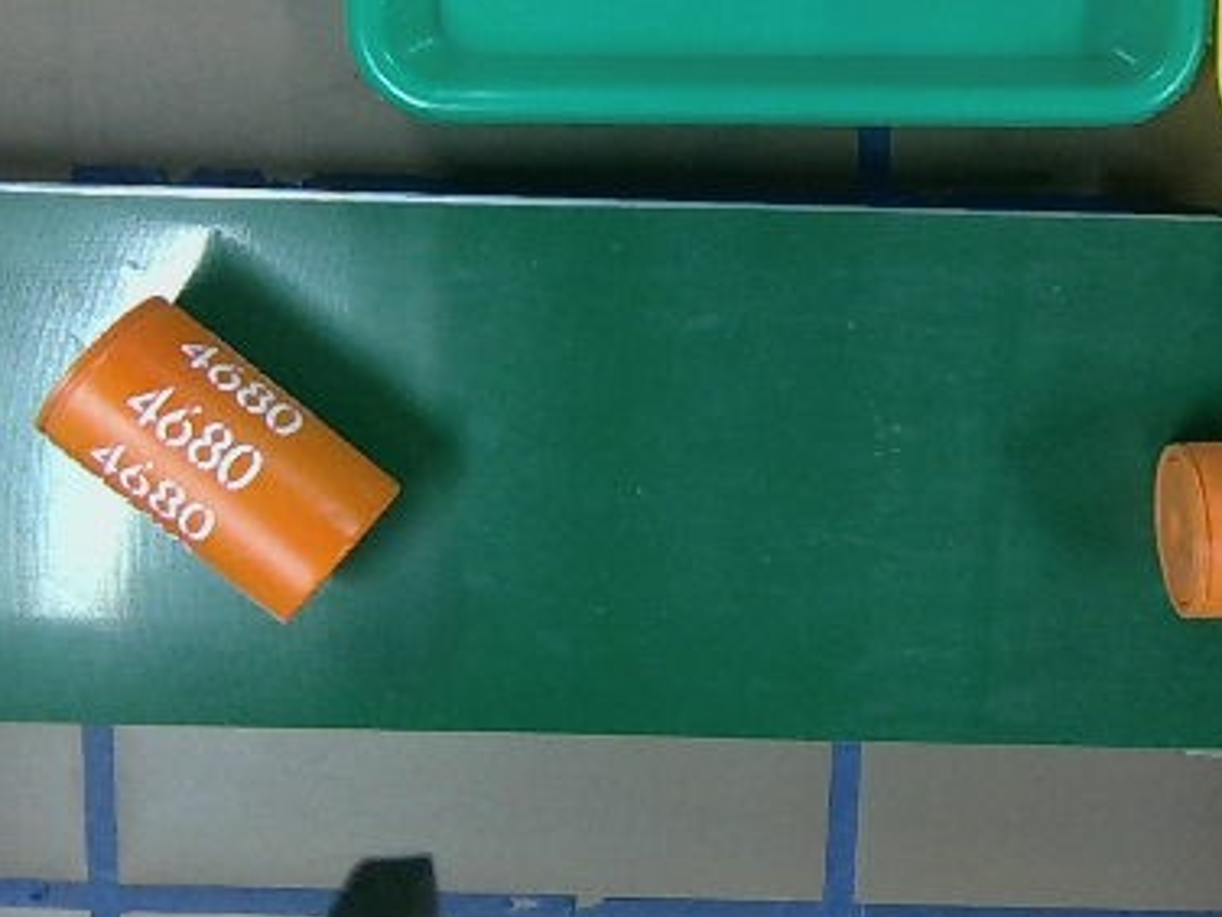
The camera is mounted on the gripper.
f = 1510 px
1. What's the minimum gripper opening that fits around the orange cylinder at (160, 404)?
0.045 metres.
